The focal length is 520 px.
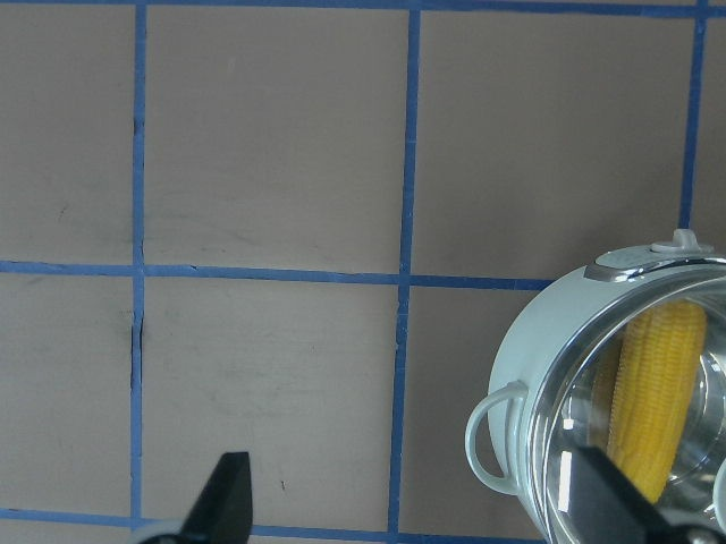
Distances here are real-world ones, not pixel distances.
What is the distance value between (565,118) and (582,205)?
77 millimetres

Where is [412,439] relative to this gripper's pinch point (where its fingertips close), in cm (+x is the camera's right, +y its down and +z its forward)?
(2.9, 9.4, 31.6)

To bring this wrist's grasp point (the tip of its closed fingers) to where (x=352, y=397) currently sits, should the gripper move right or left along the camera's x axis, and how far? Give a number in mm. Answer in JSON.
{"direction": "left", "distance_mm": 26}

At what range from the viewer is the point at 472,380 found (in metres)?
0.472

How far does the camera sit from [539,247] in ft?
1.517

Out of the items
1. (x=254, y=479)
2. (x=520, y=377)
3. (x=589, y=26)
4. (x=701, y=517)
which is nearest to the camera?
(x=520, y=377)

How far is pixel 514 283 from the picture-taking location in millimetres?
465

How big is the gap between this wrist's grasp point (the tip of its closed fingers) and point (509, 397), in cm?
21.2

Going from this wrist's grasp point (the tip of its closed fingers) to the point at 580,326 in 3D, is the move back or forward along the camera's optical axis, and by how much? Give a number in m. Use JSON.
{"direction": "forward", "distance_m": 0.178}

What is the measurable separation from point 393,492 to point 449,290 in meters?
0.193

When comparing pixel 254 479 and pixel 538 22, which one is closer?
pixel 538 22

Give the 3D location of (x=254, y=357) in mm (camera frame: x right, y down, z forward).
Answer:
(-103, 79, 477)

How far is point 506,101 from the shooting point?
1.496ft

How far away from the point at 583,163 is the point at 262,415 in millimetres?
364

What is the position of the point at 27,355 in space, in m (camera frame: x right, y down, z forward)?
(-0.316, 0.078, 0.485)

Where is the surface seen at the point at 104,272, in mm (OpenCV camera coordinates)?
(-239, 1, 477)

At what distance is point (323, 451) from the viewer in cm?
48.0

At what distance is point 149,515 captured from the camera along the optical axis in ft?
1.612

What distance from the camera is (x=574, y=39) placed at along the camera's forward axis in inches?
17.74

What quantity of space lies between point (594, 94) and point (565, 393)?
26.7 centimetres

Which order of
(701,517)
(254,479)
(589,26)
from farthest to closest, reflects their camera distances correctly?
(254,479), (589,26), (701,517)

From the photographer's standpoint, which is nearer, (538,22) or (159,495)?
(538,22)

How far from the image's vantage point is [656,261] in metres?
0.350

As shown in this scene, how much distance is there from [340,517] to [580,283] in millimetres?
300

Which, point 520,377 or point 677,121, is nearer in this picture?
point 520,377

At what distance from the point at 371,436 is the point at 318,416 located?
0.171 feet

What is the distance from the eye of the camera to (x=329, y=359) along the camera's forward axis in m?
0.475
